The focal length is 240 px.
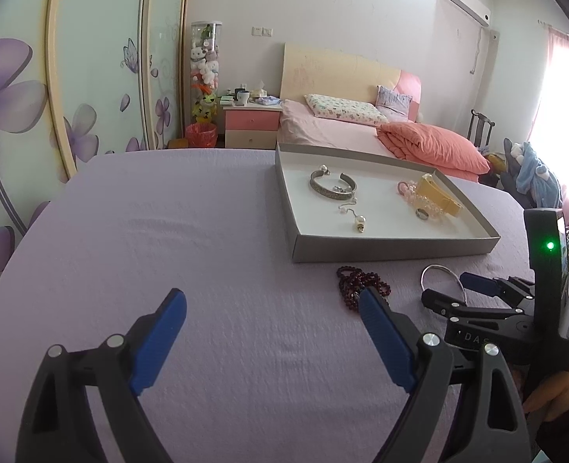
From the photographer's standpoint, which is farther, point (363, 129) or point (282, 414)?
point (363, 129)

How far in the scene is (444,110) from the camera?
217.7 cm

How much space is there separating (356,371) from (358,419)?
0.127ft

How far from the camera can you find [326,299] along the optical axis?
197 mm

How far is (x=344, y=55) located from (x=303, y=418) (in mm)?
2374

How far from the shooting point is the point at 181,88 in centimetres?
166.5

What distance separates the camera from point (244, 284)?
198mm

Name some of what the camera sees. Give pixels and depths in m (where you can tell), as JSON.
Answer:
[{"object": "bangle", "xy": [437, 267]}, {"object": "beads", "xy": [357, 286]}, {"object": "tray", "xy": [373, 247], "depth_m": 0.217}]

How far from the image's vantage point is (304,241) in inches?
8.05

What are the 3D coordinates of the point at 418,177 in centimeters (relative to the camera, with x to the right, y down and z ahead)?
(25.4, -10.1, 39.8)

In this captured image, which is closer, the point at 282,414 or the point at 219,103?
the point at 282,414

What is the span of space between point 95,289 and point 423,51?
9.823 feet

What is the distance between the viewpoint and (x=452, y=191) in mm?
362

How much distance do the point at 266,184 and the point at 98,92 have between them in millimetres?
901

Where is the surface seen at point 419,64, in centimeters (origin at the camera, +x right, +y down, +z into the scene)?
(146.7, -175.6, 179.5)

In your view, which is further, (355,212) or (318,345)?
(355,212)

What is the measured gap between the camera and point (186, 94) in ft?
5.639

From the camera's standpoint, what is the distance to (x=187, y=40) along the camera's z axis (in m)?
1.396
